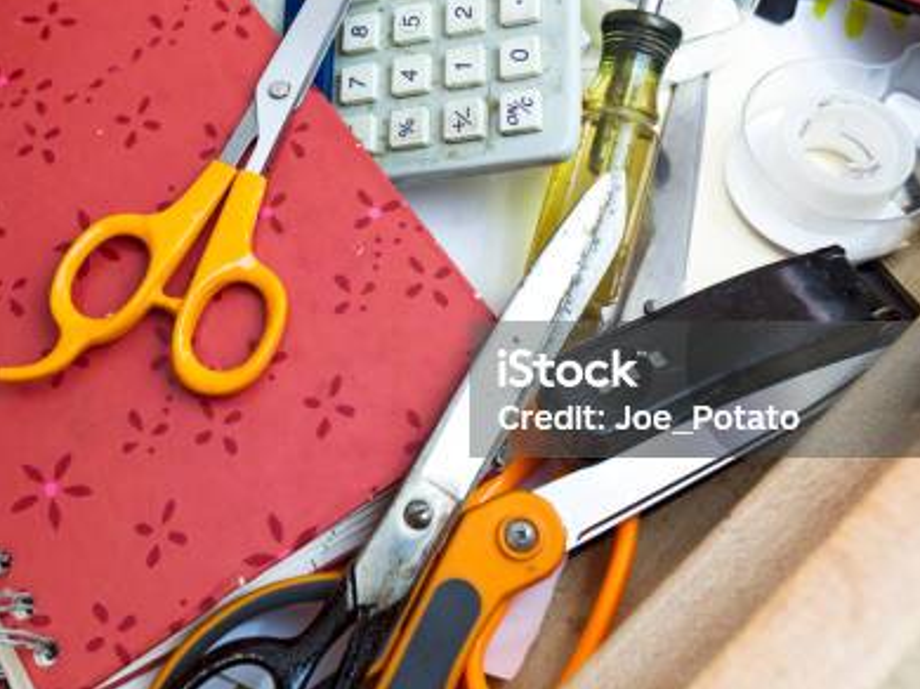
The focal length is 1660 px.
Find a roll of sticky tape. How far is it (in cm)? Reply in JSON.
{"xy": [843, 154], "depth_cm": 50.1}
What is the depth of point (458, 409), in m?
0.420
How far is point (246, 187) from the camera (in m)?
0.443
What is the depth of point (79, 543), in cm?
41.9
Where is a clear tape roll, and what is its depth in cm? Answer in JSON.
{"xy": [862, 147], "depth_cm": 49.8}
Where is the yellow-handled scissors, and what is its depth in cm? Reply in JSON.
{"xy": [208, 201], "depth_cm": 44.1}
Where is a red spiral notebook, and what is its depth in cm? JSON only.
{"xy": [62, 154], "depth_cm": 45.9}
